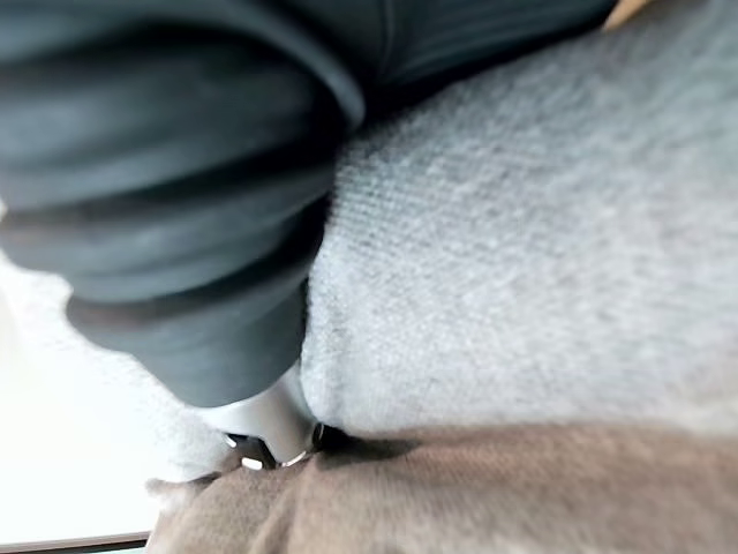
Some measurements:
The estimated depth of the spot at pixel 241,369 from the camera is 3 inches.
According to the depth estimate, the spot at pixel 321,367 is 3 inches from the camera.
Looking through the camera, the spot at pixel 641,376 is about 2 inches away.
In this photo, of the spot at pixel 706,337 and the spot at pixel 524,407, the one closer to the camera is the spot at pixel 706,337.
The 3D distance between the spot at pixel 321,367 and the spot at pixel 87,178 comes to 2 inches.
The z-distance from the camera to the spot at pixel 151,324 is 2 inches.
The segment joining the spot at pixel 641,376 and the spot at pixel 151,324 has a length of 3 inches.
